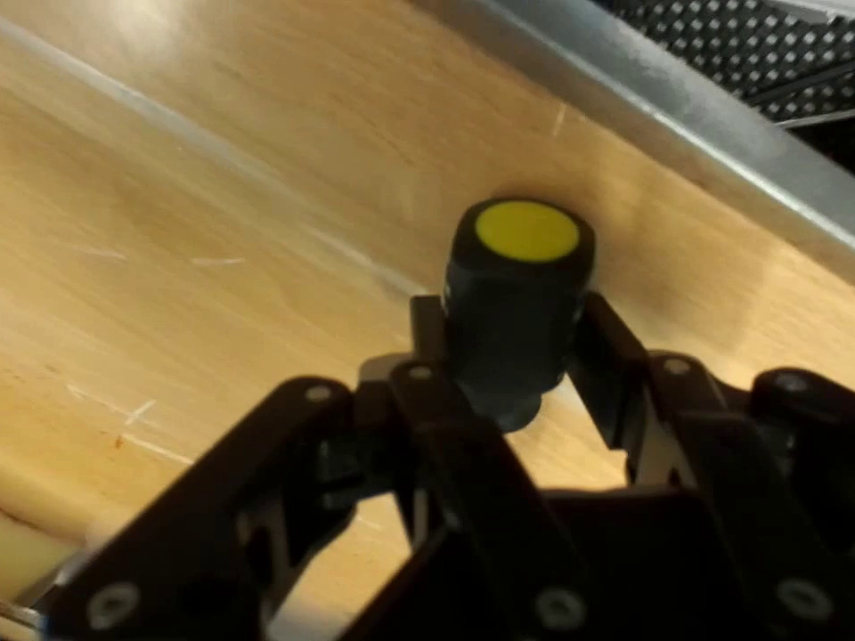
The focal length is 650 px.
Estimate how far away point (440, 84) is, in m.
0.137
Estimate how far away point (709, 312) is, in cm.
15.8
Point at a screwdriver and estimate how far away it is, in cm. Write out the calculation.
Pixel: (525, 233)
Opposite edges: (444, 294), (574, 330)
Span in the image = sqrt((574 - 444)^2 + (330 - 294)^2) = 135 px
Actual span ≈ 3.0 cm
Depth = focal length * actual span / span in the image = 650 * 3.0 / 135 = 14.4 cm
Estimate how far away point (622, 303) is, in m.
0.163
